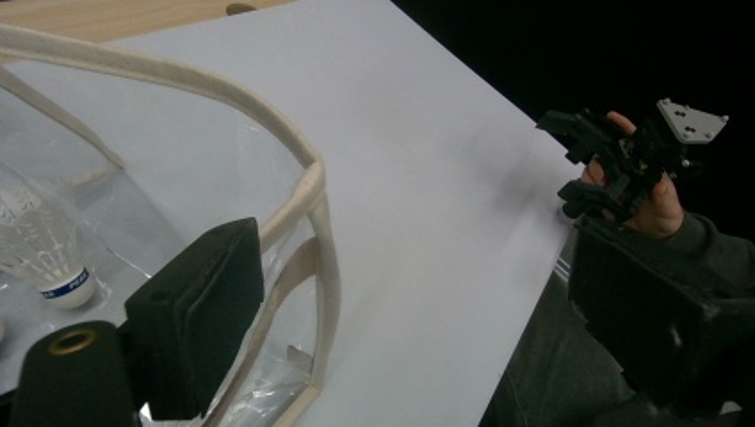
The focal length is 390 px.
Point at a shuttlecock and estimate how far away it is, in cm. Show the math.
Pixel: (38, 228)
Edges: (14, 274), (60, 209)
Span in pixels = √((60 - 14)² + (274 - 209)²) = 80 px
Real span ≈ 4.5 cm
Distance from the camera = focal length · real span / span in pixels = 390 · 4.5 / 80 = 21.9 cm
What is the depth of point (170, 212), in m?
0.32
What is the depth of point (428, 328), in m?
0.35
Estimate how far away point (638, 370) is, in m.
0.07
